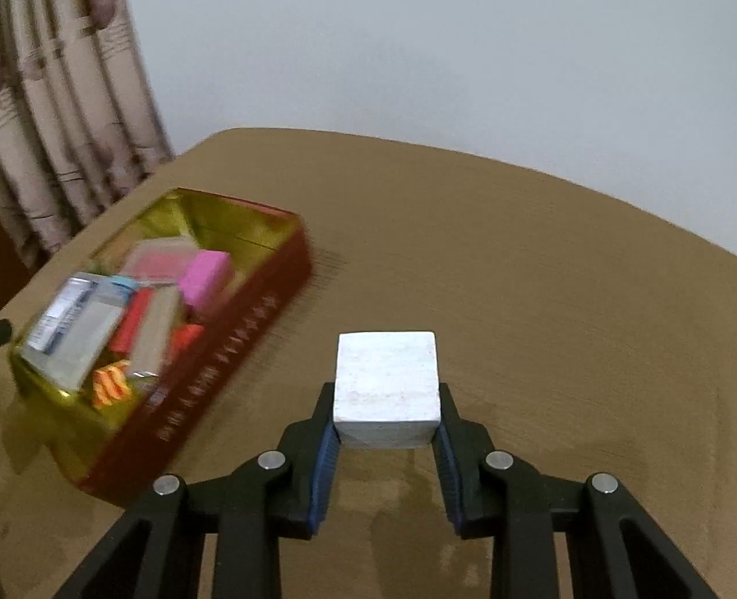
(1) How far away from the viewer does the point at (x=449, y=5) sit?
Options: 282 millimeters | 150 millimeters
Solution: 282 millimeters
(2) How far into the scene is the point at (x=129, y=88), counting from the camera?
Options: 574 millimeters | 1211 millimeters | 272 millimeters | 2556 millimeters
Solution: 574 millimeters
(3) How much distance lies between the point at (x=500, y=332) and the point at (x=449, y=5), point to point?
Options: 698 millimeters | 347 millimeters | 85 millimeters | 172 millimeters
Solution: 347 millimeters
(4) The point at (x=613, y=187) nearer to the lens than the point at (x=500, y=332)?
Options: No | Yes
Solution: No
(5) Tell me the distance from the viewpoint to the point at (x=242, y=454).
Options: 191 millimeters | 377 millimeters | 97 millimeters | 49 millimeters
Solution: 191 millimeters
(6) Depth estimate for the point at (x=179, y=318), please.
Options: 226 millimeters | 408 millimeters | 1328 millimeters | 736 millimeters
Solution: 226 millimeters
